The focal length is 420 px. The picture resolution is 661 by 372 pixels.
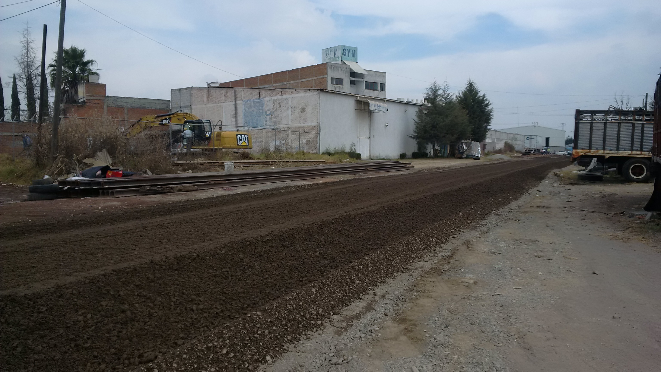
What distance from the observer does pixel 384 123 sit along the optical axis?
43312 mm

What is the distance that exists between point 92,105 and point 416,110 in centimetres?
3574

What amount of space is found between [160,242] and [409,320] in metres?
3.99

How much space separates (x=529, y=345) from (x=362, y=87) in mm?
69776

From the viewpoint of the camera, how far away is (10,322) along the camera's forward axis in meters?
3.71

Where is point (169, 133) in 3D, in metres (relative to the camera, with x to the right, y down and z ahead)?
(-9.35, -3.04, 24.62)

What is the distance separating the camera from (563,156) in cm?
6925

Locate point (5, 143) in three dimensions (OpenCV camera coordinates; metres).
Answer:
(-20.21, -2.66, 26.42)

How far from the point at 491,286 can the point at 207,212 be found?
6203 millimetres

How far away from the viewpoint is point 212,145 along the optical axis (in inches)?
1077

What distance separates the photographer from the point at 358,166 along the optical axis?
977 inches

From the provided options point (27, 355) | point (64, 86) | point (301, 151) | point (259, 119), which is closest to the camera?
point (27, 355)

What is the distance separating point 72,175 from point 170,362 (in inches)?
503

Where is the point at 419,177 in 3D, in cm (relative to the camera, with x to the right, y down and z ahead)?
(429, -43, 2058)

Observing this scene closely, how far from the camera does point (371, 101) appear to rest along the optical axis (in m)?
39.3

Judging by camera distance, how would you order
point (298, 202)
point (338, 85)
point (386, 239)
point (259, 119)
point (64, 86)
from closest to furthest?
point (386, 239)
point (298, 202)
point (259, 119)
point (64, 86)
point (338, 85)

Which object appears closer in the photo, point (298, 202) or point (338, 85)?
point (298, 202)

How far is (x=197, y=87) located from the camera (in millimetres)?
42156

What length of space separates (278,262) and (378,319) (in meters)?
1.93

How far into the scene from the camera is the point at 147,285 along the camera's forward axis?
4.79 m

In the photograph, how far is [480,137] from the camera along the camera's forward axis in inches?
2160

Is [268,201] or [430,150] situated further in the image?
[430,150]

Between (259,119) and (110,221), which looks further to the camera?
(259,119)
